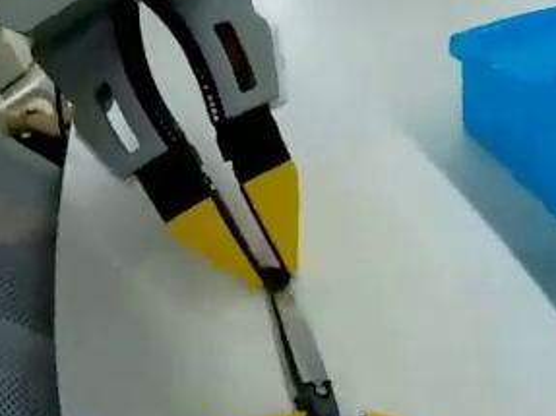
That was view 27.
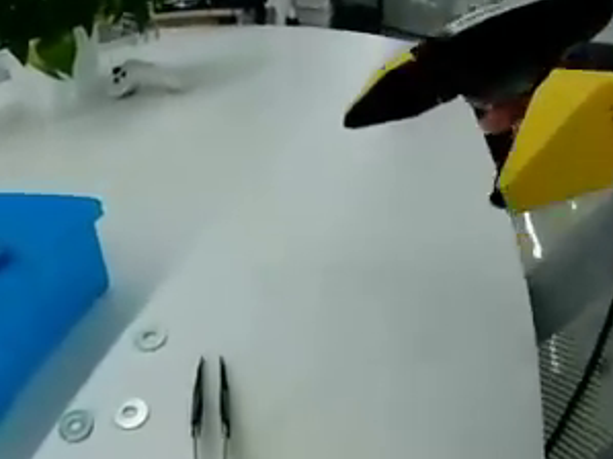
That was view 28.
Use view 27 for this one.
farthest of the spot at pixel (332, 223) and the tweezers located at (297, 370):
The spot at pixel (332, 223).
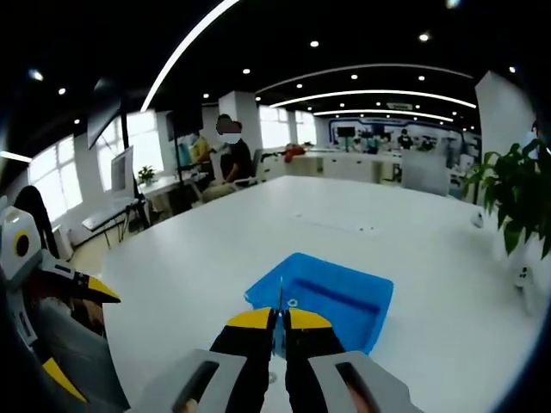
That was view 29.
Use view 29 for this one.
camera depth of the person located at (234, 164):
2024 millimetres.
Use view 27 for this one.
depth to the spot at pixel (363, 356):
143 millimetres.
